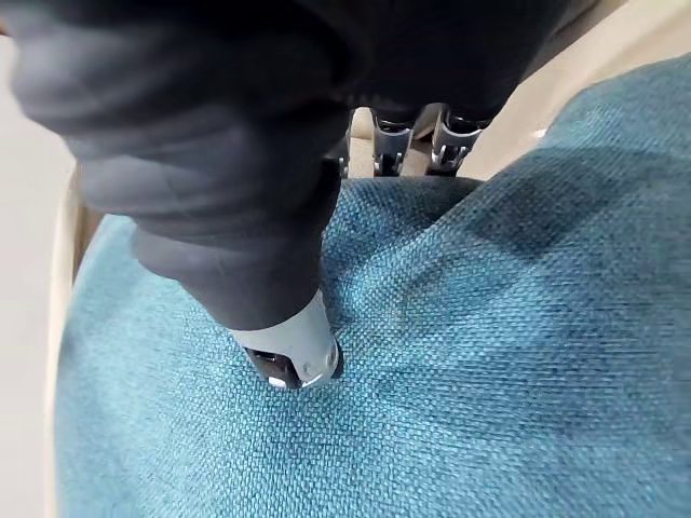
From this vantage point, how far off is point <221, 469>?
Roughly 0.118 meters.

From this vantage point, how far off is point <583, 367>?
Roughly 0.101 meters.

From this vantage point, how far off is the blue cushion at <497, 357>?
Roughly 0.104 meters.

